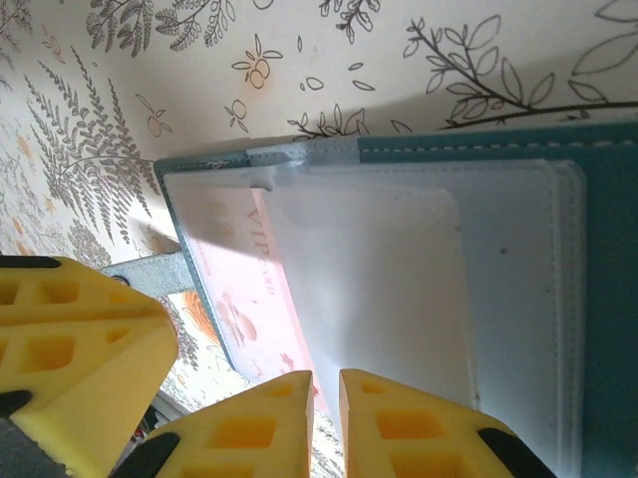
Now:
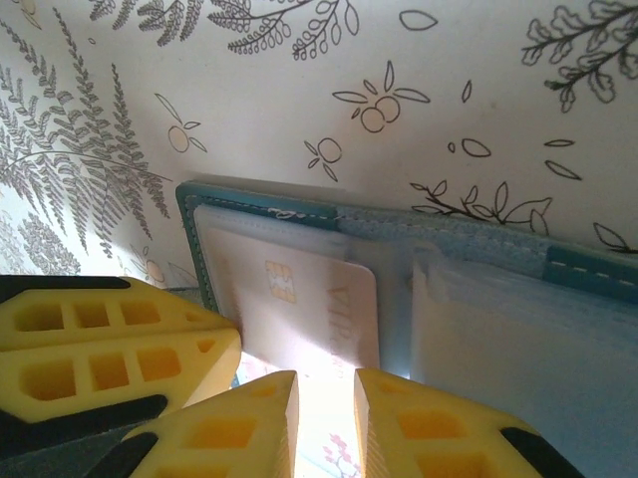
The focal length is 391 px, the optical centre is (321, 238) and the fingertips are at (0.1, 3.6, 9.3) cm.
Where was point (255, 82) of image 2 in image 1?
[189, 69]
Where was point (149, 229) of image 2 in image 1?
[148, 209]
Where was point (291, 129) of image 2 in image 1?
[215, 100]
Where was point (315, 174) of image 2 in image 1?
[235, 130]
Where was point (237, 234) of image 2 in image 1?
[190, 188]
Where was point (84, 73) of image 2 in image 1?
[93, 90]
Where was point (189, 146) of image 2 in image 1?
[161, 130]
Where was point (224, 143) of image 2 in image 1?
[180, 122]
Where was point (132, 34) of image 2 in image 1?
[116, 53]
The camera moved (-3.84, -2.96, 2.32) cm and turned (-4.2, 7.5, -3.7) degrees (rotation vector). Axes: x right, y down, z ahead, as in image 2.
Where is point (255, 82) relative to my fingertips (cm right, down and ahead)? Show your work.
In image 1: (189, 69)
Lens distortion: small
With the camera's turn undone = (189, 69) rotated by (4.2, -7.5, 3.7) degrees = (136, 12)
Disparity in x = 136 - 255 = -119 px
Pixels from centre = 136 - 321 = -185 px
Depth = (focal length · move right - pixels from centre · move ahead) / disparity = (391 · (-3.84) - (-185) · 2.32) / (-119) = (-1501.44 - (-429.2)) / (-119) = -1072.24 / (-119) = 9.0 cm
Right of the camera = (x - centre x) · depth / focal length = (255 - 321) · 9.0 / 391 = -1.5 cm
Down from the camera = (y - centre y) · depth / focal length = (82 - 238) · 9.0 / 391 = -3.6 cm
Offset = (right, down, depth) - fingertips = (-1.5, -3.6, 9.0) - (0.1, 3.6, 9.3) = (-1.6, -7.2, -0.3) cm
Between the fingers? no
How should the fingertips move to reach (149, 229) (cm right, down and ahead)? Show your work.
In image 1: (148, 209)
Lens distortion: small
With the camera's turn undone = (148, 209) rotated by (4.2, -7.5, 3.7) degrees = (84, 163)
Disparity in y = 163 - 229 = -66 px
Pixels from centre = 163 - 238 = -75 px
Depth = (focal length · move down - pixels from centre · move ahead) / disparity = (391 · (-2.96) - (-75) · 2.32) / (-66) = (-1157.36 - (-174)) / (-66) = -983.36 / (-66) = 14.9 cm
Right of the camera = (x - centre x) · depth / focal length = (149 - 321) · 14.9 / 391 = -6.6 cm
Down from the camera = (y - centre y) · depth / focal length = (229 - 238) · 14.9 / 391 = -0.3 cm
Offset = (right, down, depth) - fingertips = (-6.6, -0.3, 14.9) - (0.1, 3.6, 9.3) = (-6.7, -3.9, 5.6) cm
Between the fingers? no
